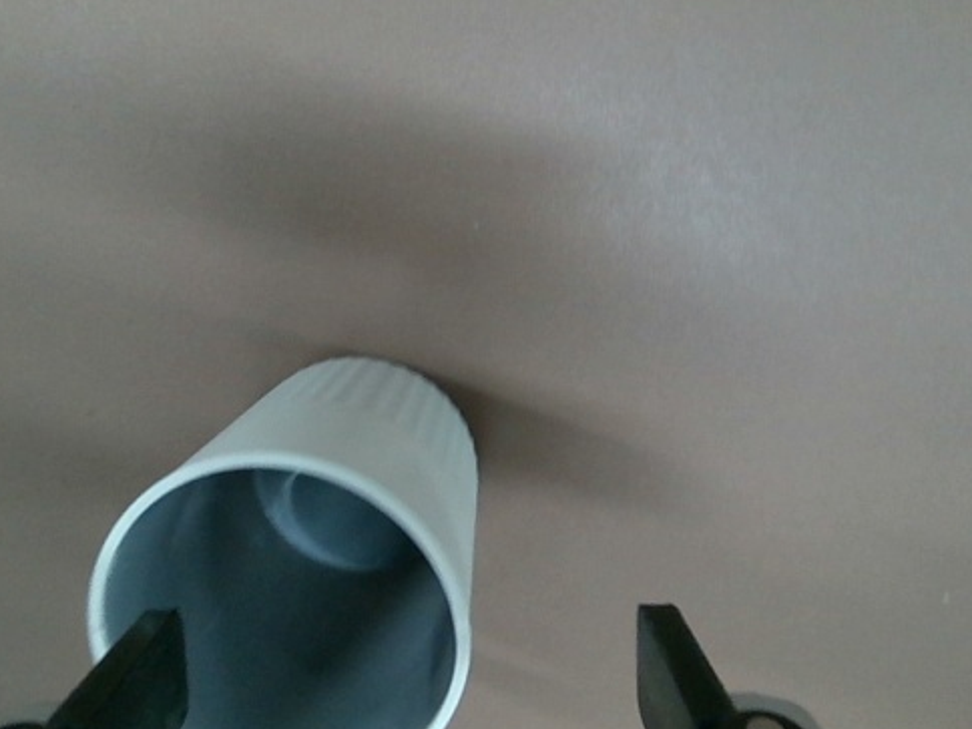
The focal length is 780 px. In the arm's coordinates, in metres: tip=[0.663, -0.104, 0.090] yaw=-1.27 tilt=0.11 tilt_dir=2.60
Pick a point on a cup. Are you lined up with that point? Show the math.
Cup: at (308, 599)
Spot straight below the gripper: (449, 473)
Offset right in the picture ≈ -0.041 m
Offset up in the picture ≈ -0.031 m
Picture right, in the arm's axes = (cos(yaw), sin(yaw)) = (cos(-1.27), sin(-1.27)) = (0.296, -0.955)
Picture up, in the arm's axes = (-sin(yaw), cos(yaw)) = (0.955, 0.296)
Move = offset right × picture right + offset up × picture up = -0.041 × (0.296, -0.955) + (-0.031) × (0.955, 0.296) = (-0.042, 0.030) m
New position = tip + move = (0.663, -0.104) + (-0.042, 0.030) = (0.621, -0.074) m
Distance to move = √((-0.042)² + 0.030²) = 0.052 m
Lined up (within 0.02 m)? 0.052 ≥ 0.02, so no
